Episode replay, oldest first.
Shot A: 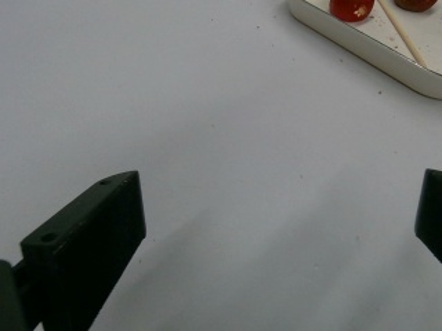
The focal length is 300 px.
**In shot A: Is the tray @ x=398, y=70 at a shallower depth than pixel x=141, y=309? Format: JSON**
{"value": false}

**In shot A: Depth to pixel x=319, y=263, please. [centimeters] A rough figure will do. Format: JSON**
{"value_cm": 11}

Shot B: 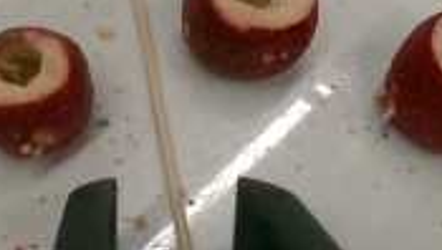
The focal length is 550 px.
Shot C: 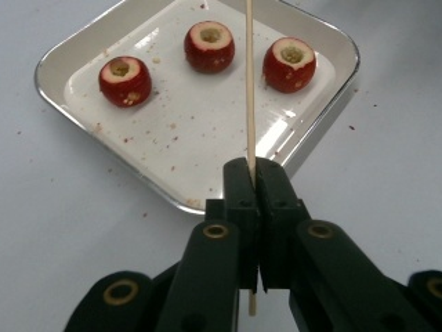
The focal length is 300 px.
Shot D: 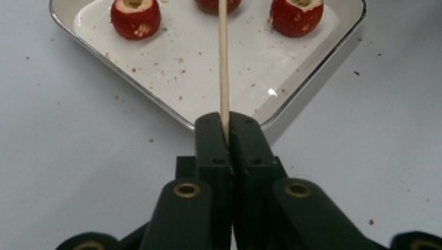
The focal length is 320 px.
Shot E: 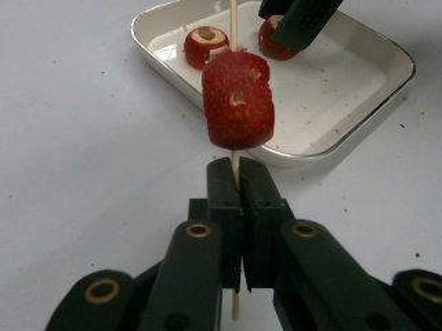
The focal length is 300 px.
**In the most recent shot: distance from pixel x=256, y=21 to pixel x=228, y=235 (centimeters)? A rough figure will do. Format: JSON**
{"value_cm": 21}

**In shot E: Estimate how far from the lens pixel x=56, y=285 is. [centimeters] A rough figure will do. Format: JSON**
{"value_cm": 11}

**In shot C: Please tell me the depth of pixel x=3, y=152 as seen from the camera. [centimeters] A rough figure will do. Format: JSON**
{"value_cm": 17}

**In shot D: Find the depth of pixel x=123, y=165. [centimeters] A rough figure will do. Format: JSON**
{"value_cm": 15}

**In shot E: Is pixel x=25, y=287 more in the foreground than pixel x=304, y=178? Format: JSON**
{"value": true}

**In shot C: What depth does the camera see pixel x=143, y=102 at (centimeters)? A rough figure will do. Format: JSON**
{"value_cm": 18}

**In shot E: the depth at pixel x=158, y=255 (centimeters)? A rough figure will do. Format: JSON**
{"value_cm": 13}

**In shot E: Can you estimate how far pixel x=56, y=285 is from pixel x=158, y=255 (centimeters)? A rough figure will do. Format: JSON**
{"value_cm": 4}

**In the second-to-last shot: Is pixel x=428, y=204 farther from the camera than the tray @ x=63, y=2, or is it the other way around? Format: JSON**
{"value": "tray @ x=63, y=2"}

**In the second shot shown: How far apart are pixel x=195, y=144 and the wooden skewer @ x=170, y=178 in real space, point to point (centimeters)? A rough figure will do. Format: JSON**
{"value_cm": 1}

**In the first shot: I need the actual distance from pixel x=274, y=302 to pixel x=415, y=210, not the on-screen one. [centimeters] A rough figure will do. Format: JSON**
{"value_cm": 7}

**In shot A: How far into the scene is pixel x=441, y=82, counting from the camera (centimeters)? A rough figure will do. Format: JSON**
{"value_cm": 15}

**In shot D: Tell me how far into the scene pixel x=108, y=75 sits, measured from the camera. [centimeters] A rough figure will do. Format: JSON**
{"value_cm": 17}

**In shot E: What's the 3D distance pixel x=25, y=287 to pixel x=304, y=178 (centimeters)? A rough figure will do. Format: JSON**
{"value_cm": 14}

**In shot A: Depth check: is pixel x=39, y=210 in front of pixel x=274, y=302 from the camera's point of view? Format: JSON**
{"value": false}

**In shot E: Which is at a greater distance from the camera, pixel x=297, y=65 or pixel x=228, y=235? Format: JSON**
{"value": "pixel x=297, y=65"}

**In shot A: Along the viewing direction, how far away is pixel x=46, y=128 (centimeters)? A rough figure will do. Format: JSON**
{"value_cm": 16}

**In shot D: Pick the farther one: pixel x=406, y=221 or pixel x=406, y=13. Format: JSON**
{"value": "pixel x=406, y=13"}

